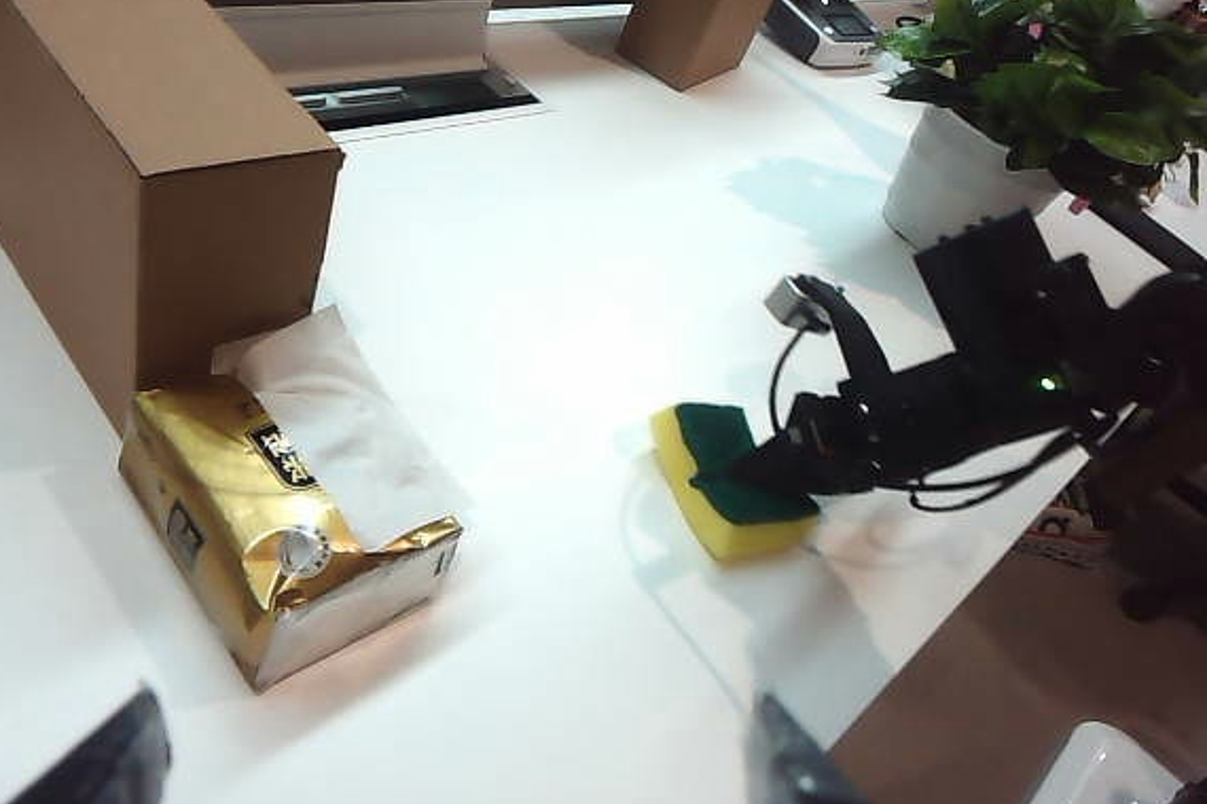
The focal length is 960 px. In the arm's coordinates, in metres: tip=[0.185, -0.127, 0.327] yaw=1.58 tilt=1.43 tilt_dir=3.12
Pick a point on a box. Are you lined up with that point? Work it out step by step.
Box: pixel (128, 140)
Going straight down, the gripper lands: below the image
Gap right in the image ≈ -0.137 m
Gap up in the image ≈ 0.299 m
Image right, in the arm's axes = (cos(yaw), sin(yaw)) = (cos(1.58), sin(1.58)) = (-0.009, 1.000)
Image up, in the arm's axes = (-sin(yaw), cos(yaw)) = (-1.000, -0.009)
Move = gap right × image right + gap up × image up = -0.137 × (-0.009, 1.000) + 0.299 × (-1.000, -0.009) = (-0.298, -0.140) m
New position = tip + move = (0.185, -0.127) + (-0.298, -0.140) = (-0.113, -0.267) m
Length of the move = √((-0.298)² + (-0.140)²) = 0.329 m
Lined up (within 0.02 m)? 0.329 ≥ 0.02, so no
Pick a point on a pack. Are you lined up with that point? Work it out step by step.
Pack: pixel (284, 527)
Going straight down, the gripper lands: below the image
Gap right in the image ≈ -0.046 m
Gap up in the image ≈ 0.223 m
Image right, in the arm's axes = (cos(yaw), sin(yaw)) = (cos(1.58), sin(1.58)) = (-0.009, 1.000)
Image up, in the arm's axes = (-sin(yaw), cos(yaw)) = (-1.000, -0.009)
Move = gap right × image right + gap up × image up = -0.046 × (-0.009, 1.000) + 0.223 × (-1.000, -0.009) = (-0.223, -0.048) m
New position = tip + move = (0.185, -0.127) + (-0.223, -0.048) = (-0.038, -0.175) m
Length of the move = √((-0.223)² + (-0.048)²) = 0.228 m
Lined up (within 0.02 m)? 0.228 ≥ 0.02, so no
